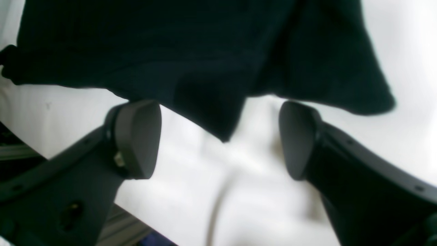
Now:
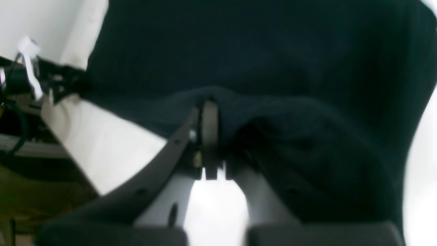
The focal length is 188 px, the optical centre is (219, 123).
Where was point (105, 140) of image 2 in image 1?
[51, 113]
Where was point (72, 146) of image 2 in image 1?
[20, 132]
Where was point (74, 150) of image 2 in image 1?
[23, 135]
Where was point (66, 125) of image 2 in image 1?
[8, 112]
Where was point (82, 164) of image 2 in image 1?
[35, 146]
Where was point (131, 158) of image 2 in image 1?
[82, 121]
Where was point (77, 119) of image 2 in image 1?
[17, 101]
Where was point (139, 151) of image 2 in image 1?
[88, 110]
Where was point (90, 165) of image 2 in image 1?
[43, 144]
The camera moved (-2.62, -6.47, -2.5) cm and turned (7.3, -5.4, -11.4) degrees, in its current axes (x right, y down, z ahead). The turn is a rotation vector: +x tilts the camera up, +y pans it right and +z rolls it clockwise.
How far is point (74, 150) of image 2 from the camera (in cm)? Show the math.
Same point in image 1: (23, 135)
Lens distortion: small
Without the rotation = (23, 135) rotated by (-7.3, 5.4, 11.4) degrees = (55, 123)
Parallax in y = 123 - 150 = -27 px
Pixels from centre = 123 - 123 = 0 px
Depth = (focal length * move down - pixels from centre * move ahead) / parallax = (188 * (-6.47) - 0 * (-2.5)) / (-27) = (-1216.36 - 0) / (-27) = -1216.36 / (-27) = 45.1 cm
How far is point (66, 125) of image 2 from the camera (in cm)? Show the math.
Same point in image 1: (8, 112)
Lens distortion: too large to triangulate
Depth: about 49.3 cm
